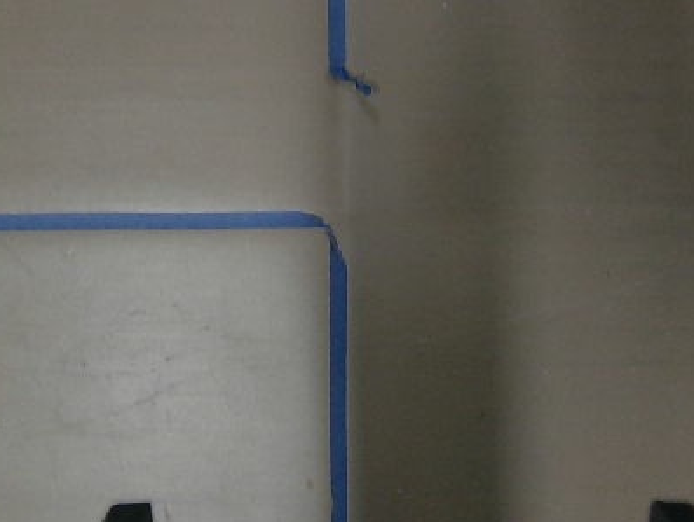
> how far the spot at pixel (231, 157) from the spot at pixel (377, 236)
Report lengths in centimetres.
9.7
> What's the 3D distance the spot at pixel (422, 203) to the spot at pixel (454, 187) in centimetres?
2.1
> Give me the range from the camera to the spot at pixel (454, 187). Report lengths in centimetres.
47.3
> Tell me the distance between the spot at pixel (328, 453) and the spot at pixel (400, 54). Report lengths in centimetres.
24.1
